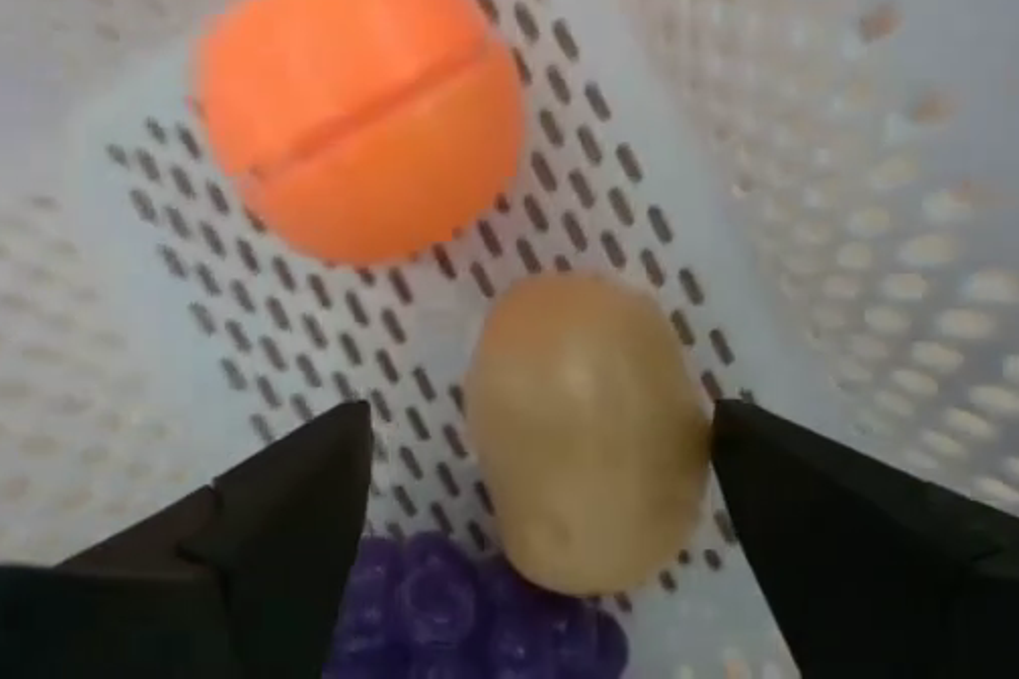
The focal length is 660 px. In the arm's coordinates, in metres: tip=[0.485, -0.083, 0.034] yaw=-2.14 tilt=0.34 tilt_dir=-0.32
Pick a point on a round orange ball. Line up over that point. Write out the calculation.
Round orange ball: at (361, 100)
Going straight down, the gripper lands at: (549, 435)
Gap right in the image ≈ -0.025 m
Gap up in the image ≈ 0.049 m
Image right, in the arm's axes = (cos(yaw), sin(yaw)) = (cos(-2.14), sin(-2.14)) = (-0.539, -0.842)
Image up, in the arm's axes = (-sin(yaw), cos(yaw)) = (0.842, -0.539)
Move = gap right × image right + gap up × image up = -0.025 × (-0.539, -0.842) + 0.049 × (0.842, -0.539) = (0.055, -0.005) m
Target = tip + move = (0.485, -0.083) + (0.055, -0.005) = (0.540, -0.088) m
Distance to move = √(0.055² + (-0.005)²) = 0.055 m
Lined up before the move (within 0.02 m)? 0.055 ≥ 0.02, so no
